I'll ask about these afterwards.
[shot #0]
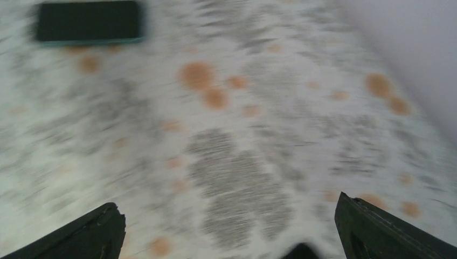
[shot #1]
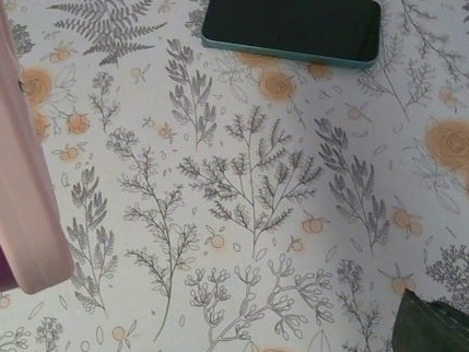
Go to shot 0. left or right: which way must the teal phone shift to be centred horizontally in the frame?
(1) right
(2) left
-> 1
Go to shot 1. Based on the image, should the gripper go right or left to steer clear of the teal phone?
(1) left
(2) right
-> 1
